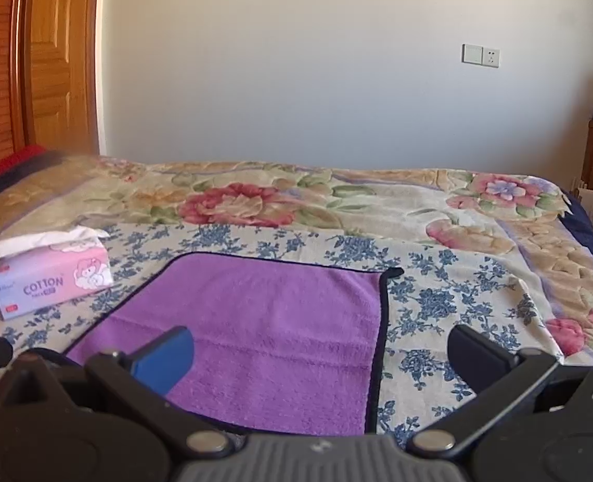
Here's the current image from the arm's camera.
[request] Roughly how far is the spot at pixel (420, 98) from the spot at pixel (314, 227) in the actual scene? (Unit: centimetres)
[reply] 109.6
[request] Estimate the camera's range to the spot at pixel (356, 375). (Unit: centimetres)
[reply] 30.0
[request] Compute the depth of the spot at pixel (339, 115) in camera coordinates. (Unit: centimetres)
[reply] 159.4
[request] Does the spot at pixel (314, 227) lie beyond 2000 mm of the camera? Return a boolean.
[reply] false
